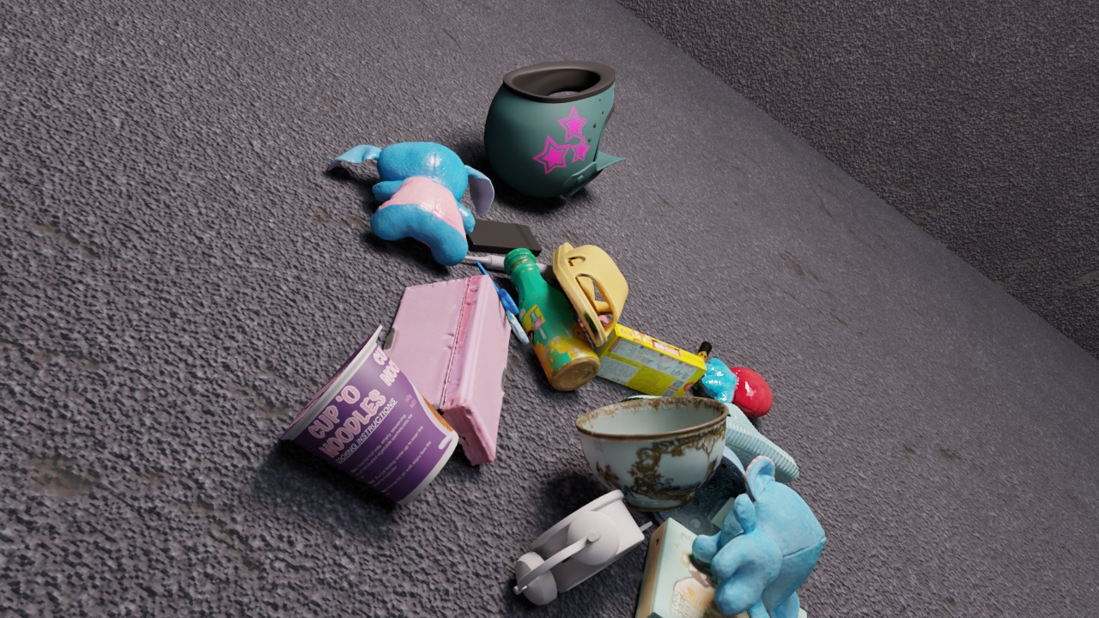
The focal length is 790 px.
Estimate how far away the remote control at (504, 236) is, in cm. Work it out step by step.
Edges: (467, 239), (541, 246)
Real span across the line of sight ~ 10.8 cm
Span in the image = sqrt((541 - 467)**2 + (246 - 239)**2) = 74 px
Depth = focal length * real span / span in the image = 790 * 10.8 / 74 = 115.3 cm
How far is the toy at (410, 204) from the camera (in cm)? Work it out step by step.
Edges: (332, 160), (473, 230)
Real span across the line of sight ~ 20.9 cm
Span in the image = sqrt((473 - 332)**2 + (230 - 160)**2) = 157 px
Depth = focal length * real span / span in the image = 790 * 20.9 / 157 = 105.2 cm
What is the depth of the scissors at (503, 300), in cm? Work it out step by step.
Edges: (480, 262), (525, 344)
Real span across the line of sight ~ 12.0 cm
Span in the image = sqrt((525 - 480)**2 + (344 - 262)**2) = 94 px
Depth = focal length * real span / span in the image = 790 * 12.0 / 94 = 100.9 cm
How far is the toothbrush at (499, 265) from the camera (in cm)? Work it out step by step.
Edges: (463, 260), (553, 272)
Real span across the line of sight ~ 12.8 cm
Span in the image = sqrt((553 - 463)**2 + (272 - 260)**2) = 91 px
Depth = focal length * real span / span in the image = 790 * 12.8 / 91 = 111.1 cm
